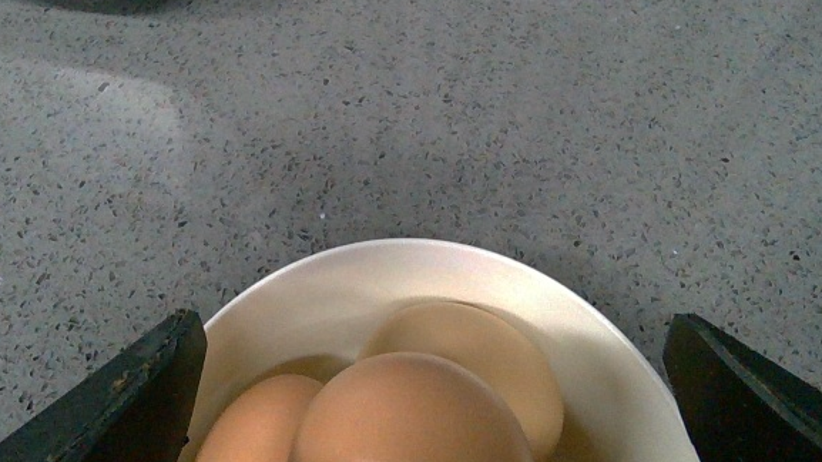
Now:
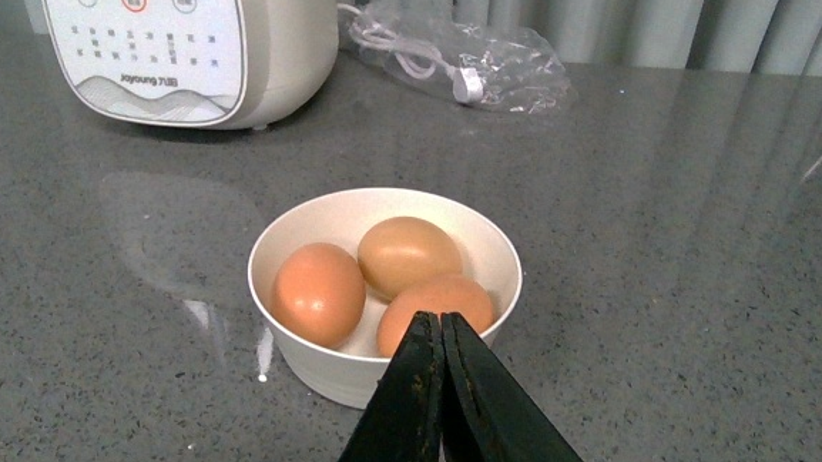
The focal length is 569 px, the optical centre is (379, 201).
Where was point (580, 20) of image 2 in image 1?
out of view
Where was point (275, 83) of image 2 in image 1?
out of view
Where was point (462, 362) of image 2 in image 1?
on the gripper
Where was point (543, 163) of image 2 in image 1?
[696, 65]
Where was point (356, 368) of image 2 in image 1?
out of view
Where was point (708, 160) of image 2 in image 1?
out of view
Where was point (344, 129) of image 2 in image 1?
out of view
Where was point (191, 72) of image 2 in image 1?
out of view
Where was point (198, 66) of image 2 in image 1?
out of view
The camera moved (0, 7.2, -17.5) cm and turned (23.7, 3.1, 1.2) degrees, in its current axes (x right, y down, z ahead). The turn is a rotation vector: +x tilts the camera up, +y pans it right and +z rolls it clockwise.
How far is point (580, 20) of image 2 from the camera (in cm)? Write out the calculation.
Same point in image 1: out of view, so can't triangulate
Depth by eye ~ 62.5 cm
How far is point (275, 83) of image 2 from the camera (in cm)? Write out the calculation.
Same point in image 1: out of view, so can't triangulate
Depth by eye ~ 42.3 cm
